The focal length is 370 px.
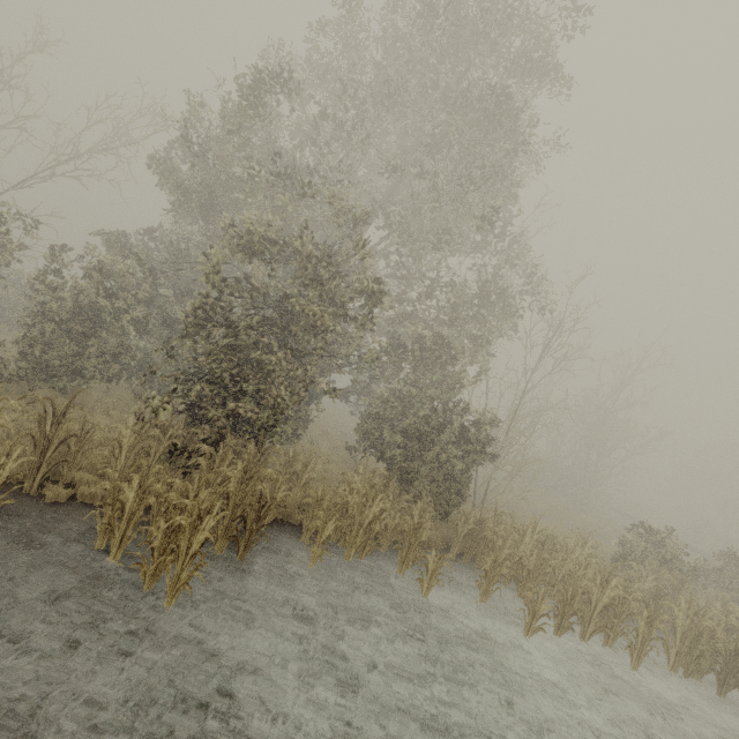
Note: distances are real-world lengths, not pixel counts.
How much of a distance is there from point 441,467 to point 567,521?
1665cm

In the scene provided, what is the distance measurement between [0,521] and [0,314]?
20.3 meters

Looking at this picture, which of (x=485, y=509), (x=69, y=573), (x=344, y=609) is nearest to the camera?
(x=69, y=573)

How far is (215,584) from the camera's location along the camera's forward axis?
605 centimetres

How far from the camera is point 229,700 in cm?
427

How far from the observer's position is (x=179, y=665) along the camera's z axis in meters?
4.46

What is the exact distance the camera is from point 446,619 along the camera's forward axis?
755cm

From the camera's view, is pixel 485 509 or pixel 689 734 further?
pixel 485 509

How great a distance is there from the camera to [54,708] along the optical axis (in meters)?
3.55

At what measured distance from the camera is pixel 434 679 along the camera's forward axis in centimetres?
579

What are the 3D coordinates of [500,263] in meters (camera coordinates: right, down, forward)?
(4.79, -3.86, 13.49)

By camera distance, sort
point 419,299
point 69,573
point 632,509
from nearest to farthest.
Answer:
point 69,573, point 419,299, point 632,509

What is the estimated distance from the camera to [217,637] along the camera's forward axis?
505cm

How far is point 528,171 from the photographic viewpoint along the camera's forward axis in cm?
1795

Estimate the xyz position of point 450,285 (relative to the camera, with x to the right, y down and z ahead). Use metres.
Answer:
(2.91, -2.99, 13.20)

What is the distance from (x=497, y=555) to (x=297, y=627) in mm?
5096

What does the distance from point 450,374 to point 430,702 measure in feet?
32.3

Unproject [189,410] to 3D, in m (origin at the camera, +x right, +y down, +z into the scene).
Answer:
(-4.51, 1.03, 9.29)

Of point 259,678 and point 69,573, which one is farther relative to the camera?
point 69,573

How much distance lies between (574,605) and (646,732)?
82.1 inches

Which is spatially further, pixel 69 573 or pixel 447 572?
pixel 447 572

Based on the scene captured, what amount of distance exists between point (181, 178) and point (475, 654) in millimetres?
14907

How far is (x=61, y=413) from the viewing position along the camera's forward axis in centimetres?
683
